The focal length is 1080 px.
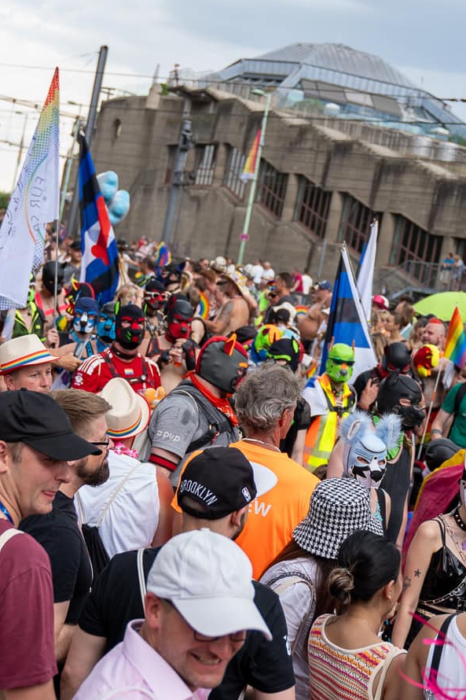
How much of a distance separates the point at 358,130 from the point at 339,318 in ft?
119

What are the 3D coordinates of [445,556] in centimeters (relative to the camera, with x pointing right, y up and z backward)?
(90, -88, -464)

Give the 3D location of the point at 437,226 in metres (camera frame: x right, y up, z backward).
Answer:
(7.46, 4.53, -39.56)

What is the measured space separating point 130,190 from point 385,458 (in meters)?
52.6

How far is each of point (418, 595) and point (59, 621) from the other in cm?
165

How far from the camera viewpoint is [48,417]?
309 cm

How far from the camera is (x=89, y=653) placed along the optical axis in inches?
125

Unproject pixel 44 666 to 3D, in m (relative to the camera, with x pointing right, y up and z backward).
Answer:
(-0.49, -0.83, -2.81)

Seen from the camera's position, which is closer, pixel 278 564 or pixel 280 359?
pixel 278 564

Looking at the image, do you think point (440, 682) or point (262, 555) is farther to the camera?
point (262, 555)

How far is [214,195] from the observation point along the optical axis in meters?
50.3

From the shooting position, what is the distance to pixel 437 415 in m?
9.51

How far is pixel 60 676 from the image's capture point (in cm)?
426

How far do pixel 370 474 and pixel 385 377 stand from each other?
179 cm

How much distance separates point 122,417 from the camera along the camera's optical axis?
545 cm

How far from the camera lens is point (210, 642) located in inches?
93.8

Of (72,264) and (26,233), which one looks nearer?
(26,233)

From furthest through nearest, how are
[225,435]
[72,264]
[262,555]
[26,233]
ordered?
[72,264] → [26,233] → [225,435] → [262,555]

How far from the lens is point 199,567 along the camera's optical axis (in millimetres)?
2406

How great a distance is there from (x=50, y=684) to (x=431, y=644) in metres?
1.11

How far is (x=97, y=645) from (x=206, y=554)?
893mm

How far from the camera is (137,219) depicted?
5517 centimetres

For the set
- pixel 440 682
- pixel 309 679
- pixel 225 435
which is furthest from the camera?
pixel 225 435
